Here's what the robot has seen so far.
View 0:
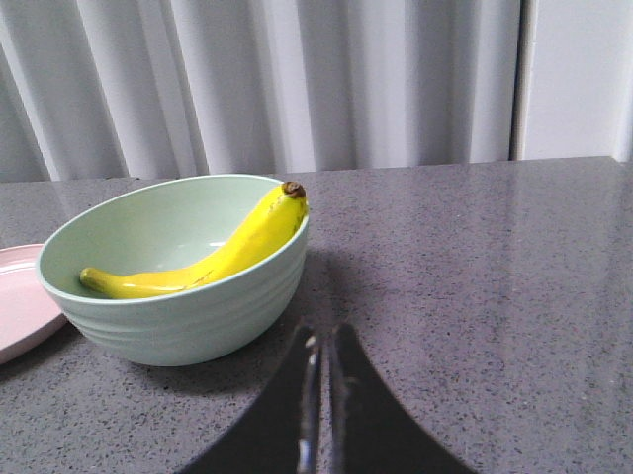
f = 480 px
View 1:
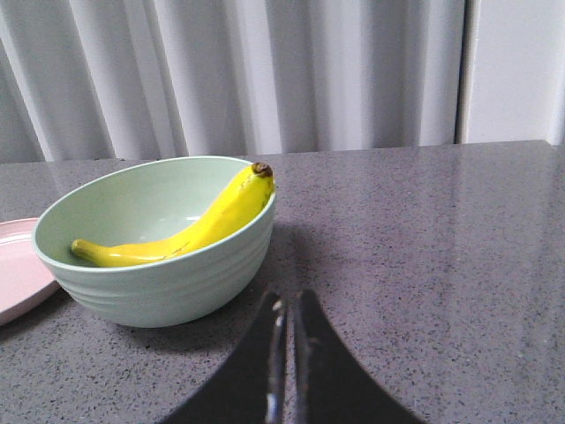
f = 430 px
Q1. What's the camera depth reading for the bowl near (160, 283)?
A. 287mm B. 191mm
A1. A

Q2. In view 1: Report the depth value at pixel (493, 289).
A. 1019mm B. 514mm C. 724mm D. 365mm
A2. D

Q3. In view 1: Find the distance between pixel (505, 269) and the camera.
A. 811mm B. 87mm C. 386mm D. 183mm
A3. C

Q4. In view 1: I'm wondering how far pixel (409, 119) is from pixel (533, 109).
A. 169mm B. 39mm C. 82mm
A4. A

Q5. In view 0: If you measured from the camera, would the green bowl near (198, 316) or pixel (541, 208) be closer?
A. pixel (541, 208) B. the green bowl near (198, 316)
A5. B

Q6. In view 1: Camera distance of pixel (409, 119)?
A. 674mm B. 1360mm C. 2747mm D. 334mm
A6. A

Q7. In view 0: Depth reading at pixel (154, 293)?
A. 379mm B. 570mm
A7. A

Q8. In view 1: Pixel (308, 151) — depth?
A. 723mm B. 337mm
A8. A

